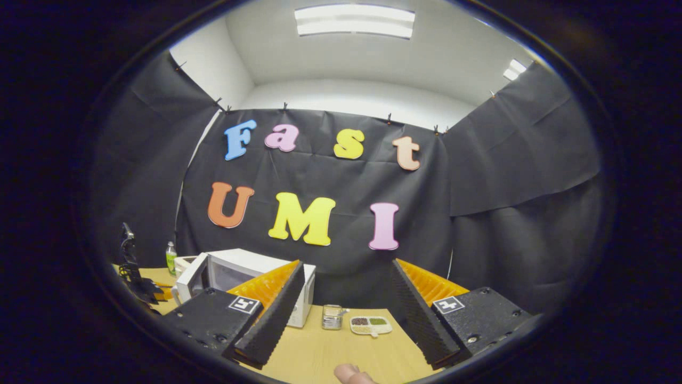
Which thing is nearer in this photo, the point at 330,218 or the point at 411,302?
the point at 411,302

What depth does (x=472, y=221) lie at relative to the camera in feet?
2.519

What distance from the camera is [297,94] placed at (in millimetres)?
1835

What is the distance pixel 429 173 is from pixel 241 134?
1485mm

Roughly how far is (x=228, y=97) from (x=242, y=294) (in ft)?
8.657

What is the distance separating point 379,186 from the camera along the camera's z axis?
107.7cm

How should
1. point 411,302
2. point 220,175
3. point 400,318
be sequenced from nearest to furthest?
point 411,302 < point 400,318 < point 220,175

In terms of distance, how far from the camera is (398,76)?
1822 millimetres

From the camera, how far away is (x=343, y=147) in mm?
1155

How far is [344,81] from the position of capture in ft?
6.395

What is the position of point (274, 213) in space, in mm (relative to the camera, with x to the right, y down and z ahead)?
(-411, 123, 974)

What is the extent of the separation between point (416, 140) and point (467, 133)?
428mm

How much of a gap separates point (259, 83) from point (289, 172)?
7.906 ft

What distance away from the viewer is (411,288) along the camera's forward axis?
0.101 metres

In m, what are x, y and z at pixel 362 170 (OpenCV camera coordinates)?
(0.137, -0.187, 1.123)

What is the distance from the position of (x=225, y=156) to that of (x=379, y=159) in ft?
3.793

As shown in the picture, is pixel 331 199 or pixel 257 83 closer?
pixel 331 199

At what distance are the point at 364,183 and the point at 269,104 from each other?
1.780m

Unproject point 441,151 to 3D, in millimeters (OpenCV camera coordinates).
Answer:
(780, -391, 1141)

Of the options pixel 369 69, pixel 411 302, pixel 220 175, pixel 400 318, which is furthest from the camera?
pixel 369 69

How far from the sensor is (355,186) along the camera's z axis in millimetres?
1084

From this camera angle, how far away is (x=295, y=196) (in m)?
1.025

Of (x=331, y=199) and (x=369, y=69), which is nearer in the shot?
(x=331, y=199)
